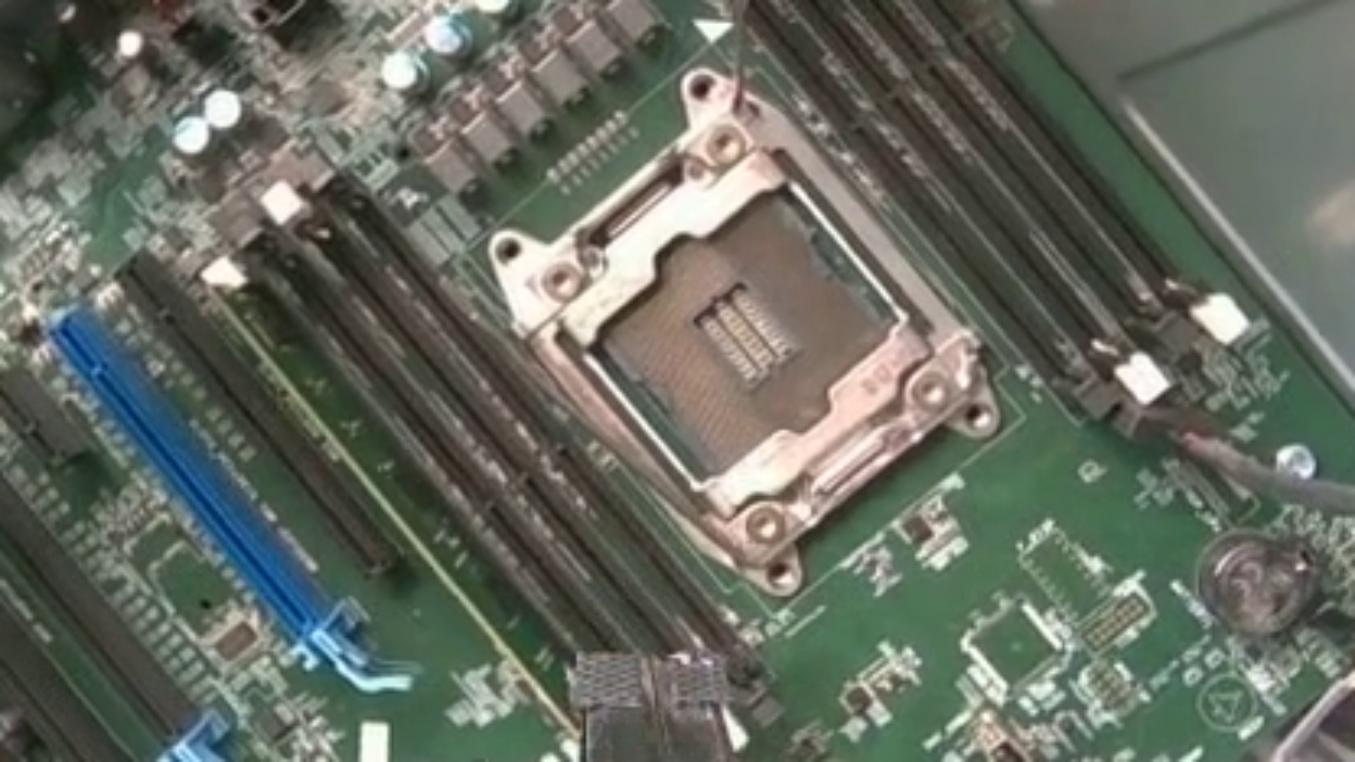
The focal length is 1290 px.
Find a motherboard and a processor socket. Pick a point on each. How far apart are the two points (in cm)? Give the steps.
Motherboard: pixel (584, 242), depth ≈ 28.3 cm
Processor socket: pixel (731, 317), depth ≈ 28.3 cm
Offset across the image ≈ 3.6 cm
Depth offset = 28.3 - 28.3 = 0.0 cm
Straight-line distance = sqrt(offset across the image^2 + depth offset^2) = sqrt(3.6^2 + 0.0^2) = 3.6 cm
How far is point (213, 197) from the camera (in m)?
0.29
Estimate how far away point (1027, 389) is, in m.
0.28
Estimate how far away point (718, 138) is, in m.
0.28
